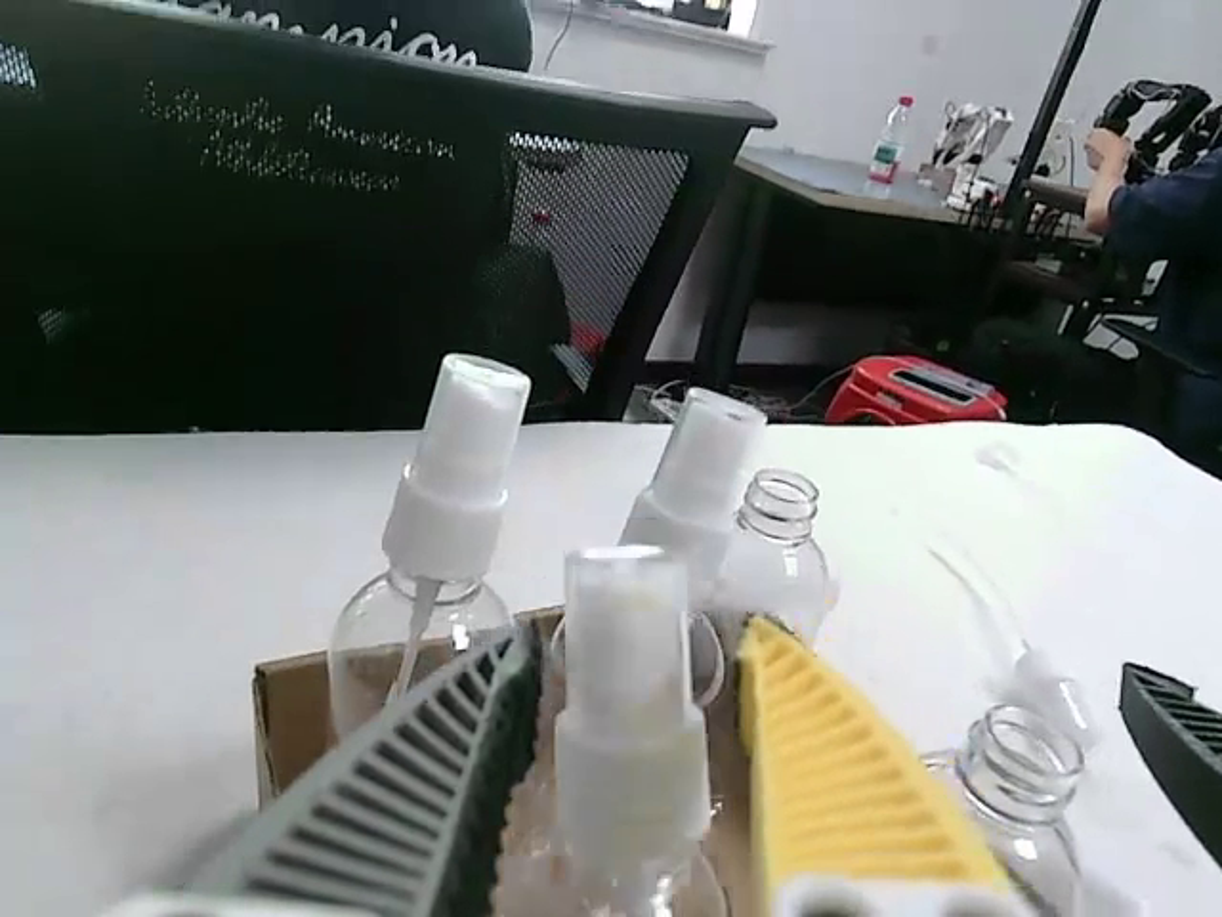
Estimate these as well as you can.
How wide does the hand have to open to take the translucent cap at x=697, y=482?
about 1.8 cm
What depth would a depth sensor at the camera report for the translucent cap at x=697, y=482?
about 18.2 cm
The length of the translucent cap at x=697, y=482 is what?
about 2.7 cm
